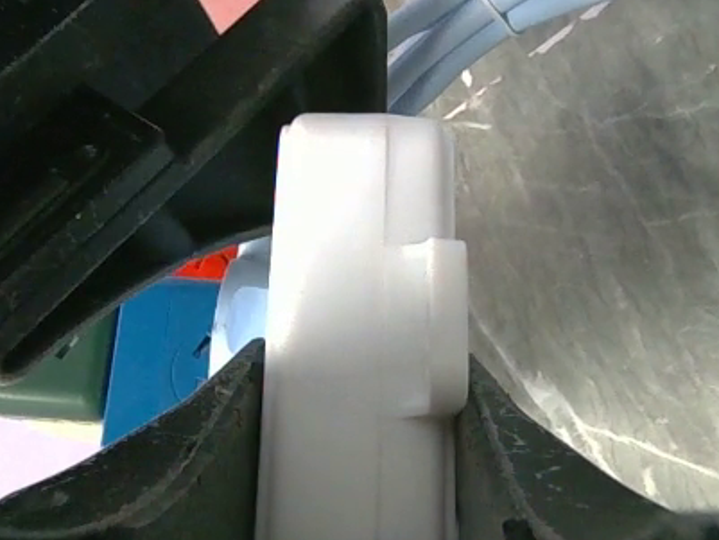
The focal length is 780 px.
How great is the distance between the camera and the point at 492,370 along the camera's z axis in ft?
1.026

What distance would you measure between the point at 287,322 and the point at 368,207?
0.023 meters

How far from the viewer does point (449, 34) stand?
0.196 m

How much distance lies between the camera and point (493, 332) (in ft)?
1.005

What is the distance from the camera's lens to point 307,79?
167mm

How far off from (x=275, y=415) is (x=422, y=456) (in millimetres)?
23

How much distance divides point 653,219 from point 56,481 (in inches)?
7.27

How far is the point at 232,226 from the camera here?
0.552 feet

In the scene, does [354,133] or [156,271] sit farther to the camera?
[156,271]

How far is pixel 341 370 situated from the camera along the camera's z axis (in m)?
0.121

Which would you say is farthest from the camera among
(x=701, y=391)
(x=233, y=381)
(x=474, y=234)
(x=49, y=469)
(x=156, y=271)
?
(x=49, y=469)

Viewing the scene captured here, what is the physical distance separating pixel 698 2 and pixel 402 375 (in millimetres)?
139

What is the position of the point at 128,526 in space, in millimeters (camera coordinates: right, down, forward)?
(-19, 21, 64)

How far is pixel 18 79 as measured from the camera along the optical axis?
0.127 m

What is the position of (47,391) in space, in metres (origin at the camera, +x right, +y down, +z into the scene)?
(-0.102, 0.040, 0.258)

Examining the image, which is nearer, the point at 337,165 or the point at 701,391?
the point at 337,165

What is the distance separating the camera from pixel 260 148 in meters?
0.167

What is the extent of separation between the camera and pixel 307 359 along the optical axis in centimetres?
12.2

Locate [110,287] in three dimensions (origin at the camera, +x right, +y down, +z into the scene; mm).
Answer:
(-46, 3, 146)

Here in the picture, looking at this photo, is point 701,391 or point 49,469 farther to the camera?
point 49,469

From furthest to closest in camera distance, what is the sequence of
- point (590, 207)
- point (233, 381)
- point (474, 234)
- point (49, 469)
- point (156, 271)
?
point (49, 469) → point (474, 234) → point (590, 207) → point (156, 271) → point (233, 381)
